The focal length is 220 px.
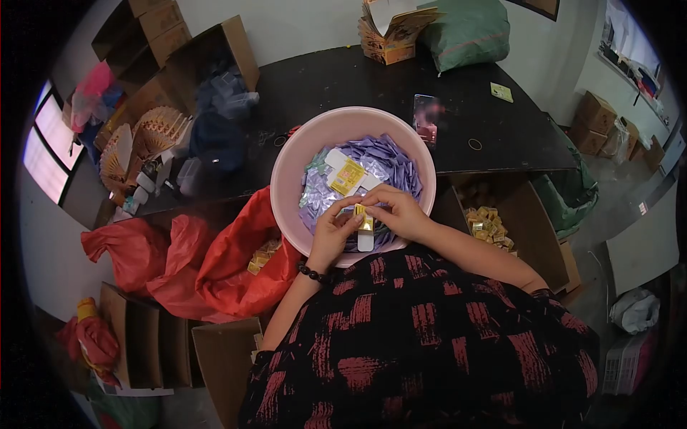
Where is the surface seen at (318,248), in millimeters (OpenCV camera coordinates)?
(-71, 61, 382)

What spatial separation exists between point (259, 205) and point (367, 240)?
0.310 meters

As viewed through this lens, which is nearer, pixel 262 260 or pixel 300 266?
pixel 300 266

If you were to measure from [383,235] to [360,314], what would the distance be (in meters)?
0.252

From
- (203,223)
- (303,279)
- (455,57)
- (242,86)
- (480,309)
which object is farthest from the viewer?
(242,86)

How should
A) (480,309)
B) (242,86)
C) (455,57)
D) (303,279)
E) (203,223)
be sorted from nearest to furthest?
(480,309) < (303,279) < (203,223) < (455,57) < (242,86)

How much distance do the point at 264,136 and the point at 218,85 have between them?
430 mm

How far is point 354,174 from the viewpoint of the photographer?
20.45 inches

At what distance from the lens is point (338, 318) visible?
240mm

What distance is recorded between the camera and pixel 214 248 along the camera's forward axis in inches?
21.39

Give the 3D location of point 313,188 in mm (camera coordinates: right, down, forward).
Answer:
(-111, -63, 537)

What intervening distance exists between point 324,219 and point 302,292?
0.138 meters

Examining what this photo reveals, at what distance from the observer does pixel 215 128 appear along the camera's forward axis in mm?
618

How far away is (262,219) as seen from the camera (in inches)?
22.62

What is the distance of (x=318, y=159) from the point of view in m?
0.559

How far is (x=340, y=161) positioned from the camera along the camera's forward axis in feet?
1.750

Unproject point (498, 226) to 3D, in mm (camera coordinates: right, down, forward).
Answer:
(603, 54, 813)

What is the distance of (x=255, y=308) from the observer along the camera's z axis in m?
0.486

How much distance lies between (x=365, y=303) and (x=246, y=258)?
1.807 feet

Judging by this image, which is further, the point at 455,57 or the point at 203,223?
the point at 455,57

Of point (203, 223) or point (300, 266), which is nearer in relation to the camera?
point (300, 266)

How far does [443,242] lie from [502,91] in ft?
2.804

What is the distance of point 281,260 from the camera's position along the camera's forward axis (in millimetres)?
575
